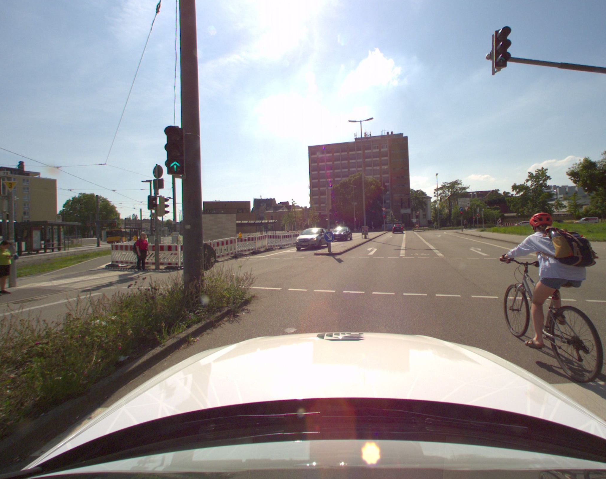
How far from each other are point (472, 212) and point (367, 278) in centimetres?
7732

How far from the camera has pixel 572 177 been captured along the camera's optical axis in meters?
37.5

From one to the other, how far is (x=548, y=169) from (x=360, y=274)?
90.7 m

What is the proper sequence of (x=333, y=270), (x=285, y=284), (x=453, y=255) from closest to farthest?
1. (x=285, y=284)
2. (x=333, y=270)
3. (x=453, y=255)

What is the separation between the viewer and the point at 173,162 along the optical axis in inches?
207

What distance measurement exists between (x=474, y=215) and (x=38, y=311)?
83085mm

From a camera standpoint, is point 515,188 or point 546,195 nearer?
point 546,195

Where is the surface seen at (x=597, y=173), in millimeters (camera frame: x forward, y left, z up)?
(33781, -39528, 8648)

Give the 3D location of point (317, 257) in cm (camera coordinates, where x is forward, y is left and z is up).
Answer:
(1393, -76, -87)

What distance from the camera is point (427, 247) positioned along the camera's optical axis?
17570mm

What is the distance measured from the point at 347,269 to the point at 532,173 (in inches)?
3501

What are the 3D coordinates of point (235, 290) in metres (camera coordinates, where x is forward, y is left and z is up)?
(5.83, 1.27, -0.96)

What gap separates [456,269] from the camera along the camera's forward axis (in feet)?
29.6

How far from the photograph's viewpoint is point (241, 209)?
2407 inches

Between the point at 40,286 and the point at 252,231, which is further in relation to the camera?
the point at 252,231

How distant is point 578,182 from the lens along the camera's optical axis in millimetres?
37086

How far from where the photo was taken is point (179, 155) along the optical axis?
5.22 metres

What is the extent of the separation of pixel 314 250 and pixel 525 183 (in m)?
79.2

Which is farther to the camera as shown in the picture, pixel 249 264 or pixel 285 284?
pixel 249 264

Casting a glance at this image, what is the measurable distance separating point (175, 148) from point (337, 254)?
11008mm

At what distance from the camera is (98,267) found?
1506 centimetres

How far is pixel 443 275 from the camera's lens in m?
8.25

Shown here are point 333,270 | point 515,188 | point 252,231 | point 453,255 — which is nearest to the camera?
point 333,270
